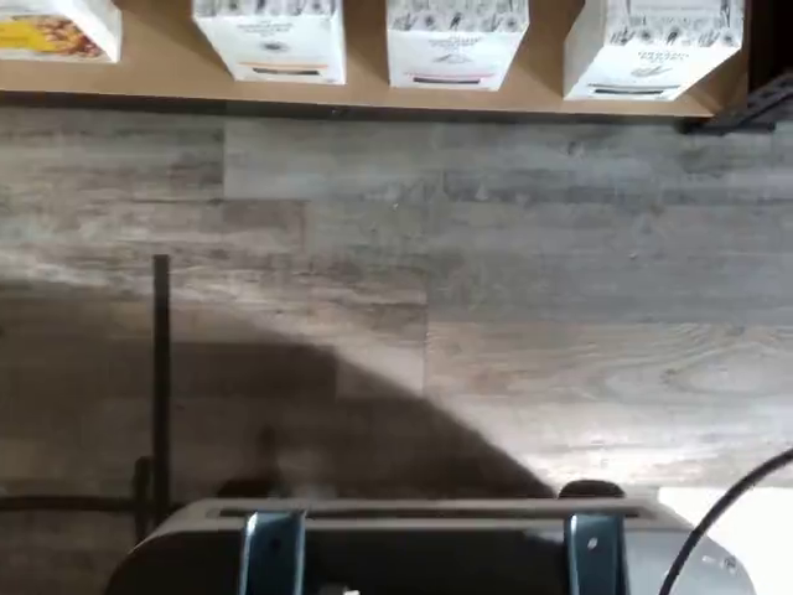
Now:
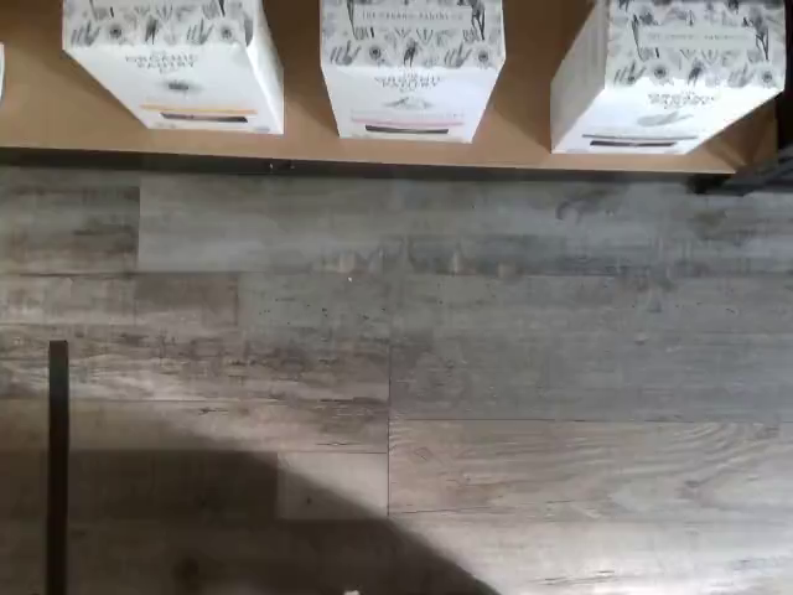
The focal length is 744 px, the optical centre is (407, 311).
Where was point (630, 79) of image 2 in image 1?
[623, 41]
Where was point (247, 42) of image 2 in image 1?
[331, 13]
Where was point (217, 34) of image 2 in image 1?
[310, 7]
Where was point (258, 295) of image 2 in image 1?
[320, 218]
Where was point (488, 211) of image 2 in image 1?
[510, 149]
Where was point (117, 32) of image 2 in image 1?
[234, 6]
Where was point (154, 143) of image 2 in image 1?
[241, 92]
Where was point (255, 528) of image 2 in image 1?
[320, 405]
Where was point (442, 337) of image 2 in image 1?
[471, 254]
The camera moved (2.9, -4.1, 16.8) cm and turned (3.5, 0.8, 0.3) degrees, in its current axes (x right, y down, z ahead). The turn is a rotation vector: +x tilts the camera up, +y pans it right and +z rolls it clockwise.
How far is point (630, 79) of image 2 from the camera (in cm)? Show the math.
Same point in image 1: (623, 41)
Lens distortion: small
Corrected for the turn = (623, 41) rotated by (-3.5, -0.8, -0.3) degrees = (606, 91)
Disparity in x = 606 - 630 = -24 px
Pixels from centre = 606 - 407 = 199 px
Depth = (focal length × move right - pixels from centre × move ahead) / disparity = (744 × 2.9 - 199 × 16.8) / (-24) = (2157.6 - 3343.2) / (-24) = -1185.6 / (-24) = 49.4 cm
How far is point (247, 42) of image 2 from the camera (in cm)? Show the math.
Same point in image 1: (331, 13)
Lens distortion: small
Corrected for the turn = (331, 13) rotated by (-3.5, -0.8, -0.3) degrees = (321, 65)
Disparity in x = 321 - 247 = 74 px
Pixels from centre = 321 - 407 = -86 px
Depth = (focal length × move right - pixels from centre × move ahead) / disparity = (744 × 2.9 - (-86) × 16.8) / 74 = (2157.6 - (-1444.8)) / 74 = 3602.4 / 74 = 48.7 cm
